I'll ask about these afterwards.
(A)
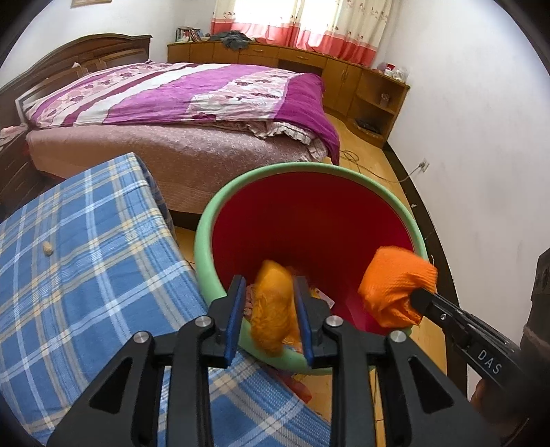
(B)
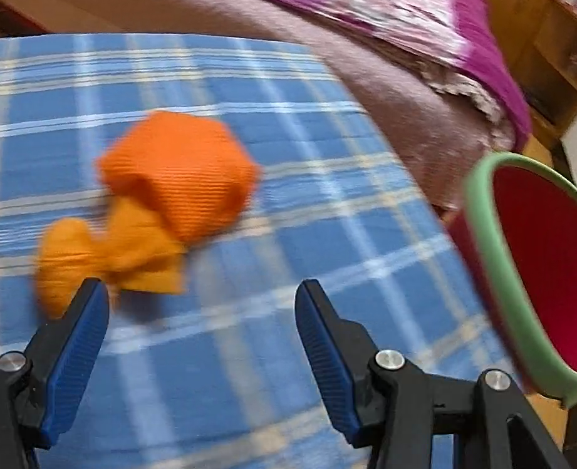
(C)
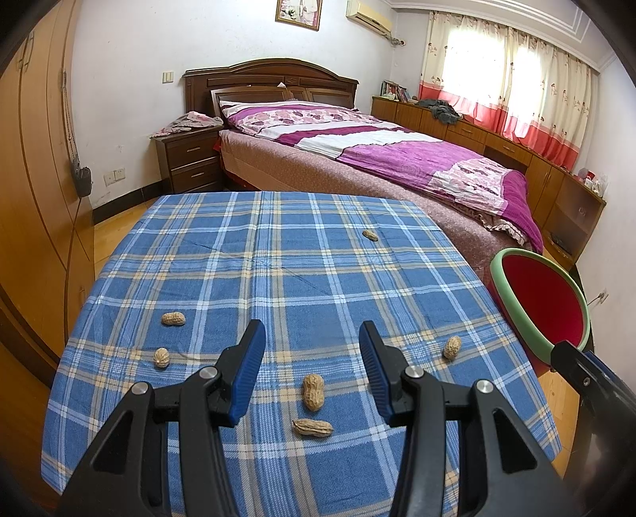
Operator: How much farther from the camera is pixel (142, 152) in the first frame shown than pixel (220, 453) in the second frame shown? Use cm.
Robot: 41.9 centimeters
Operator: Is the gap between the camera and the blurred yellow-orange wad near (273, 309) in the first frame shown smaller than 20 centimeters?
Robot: Yes
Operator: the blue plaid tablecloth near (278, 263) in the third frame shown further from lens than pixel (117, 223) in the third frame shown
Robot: No
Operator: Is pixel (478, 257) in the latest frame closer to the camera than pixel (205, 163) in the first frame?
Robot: No
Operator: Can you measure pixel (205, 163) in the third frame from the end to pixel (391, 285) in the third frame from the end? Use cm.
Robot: Approx. 56.6 centimeters
